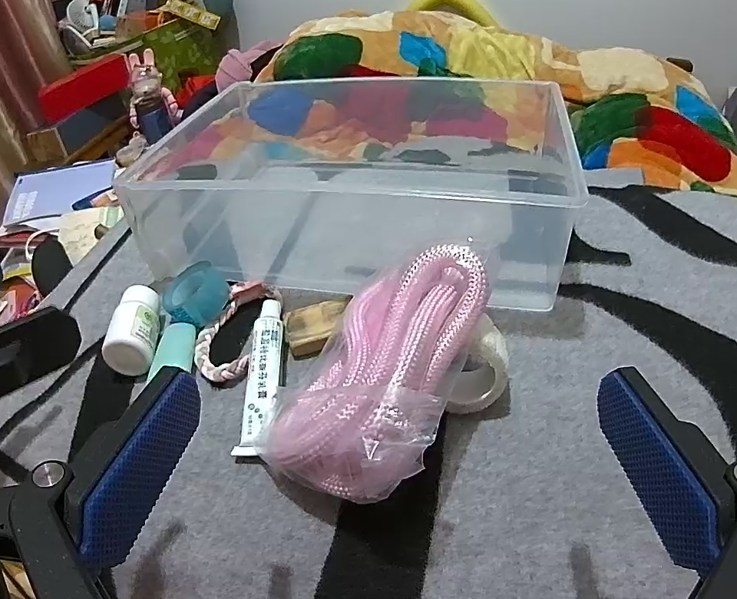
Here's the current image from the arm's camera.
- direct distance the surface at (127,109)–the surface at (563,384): 141 centimetres
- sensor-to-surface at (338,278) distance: 26 centimetres
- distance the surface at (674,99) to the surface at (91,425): 89 centimetres
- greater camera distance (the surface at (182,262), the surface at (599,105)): The surface at (599,105)
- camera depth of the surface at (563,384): 20 centimetres
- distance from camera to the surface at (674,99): 64 centimetres
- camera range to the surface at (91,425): 22 centimetres
